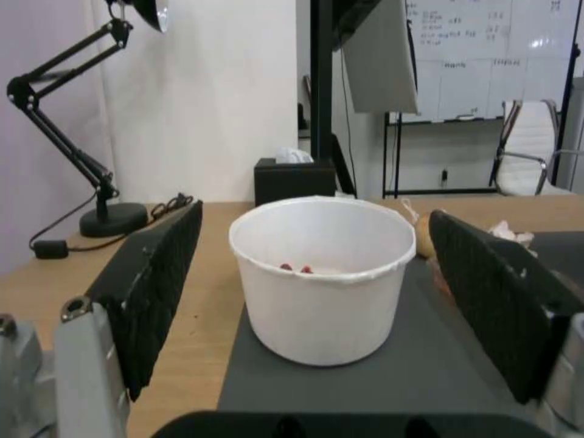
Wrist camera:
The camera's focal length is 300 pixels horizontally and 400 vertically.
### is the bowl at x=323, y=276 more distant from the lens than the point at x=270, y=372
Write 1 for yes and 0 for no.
0

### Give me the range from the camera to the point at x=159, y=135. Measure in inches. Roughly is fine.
Approx. 32 in.

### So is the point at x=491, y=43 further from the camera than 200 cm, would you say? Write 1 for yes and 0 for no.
1

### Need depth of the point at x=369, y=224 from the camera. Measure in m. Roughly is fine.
Approx. 0.43 m.

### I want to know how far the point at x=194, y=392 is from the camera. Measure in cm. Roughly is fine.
Approx. 29 cm.

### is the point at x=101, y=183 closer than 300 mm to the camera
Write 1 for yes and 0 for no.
0

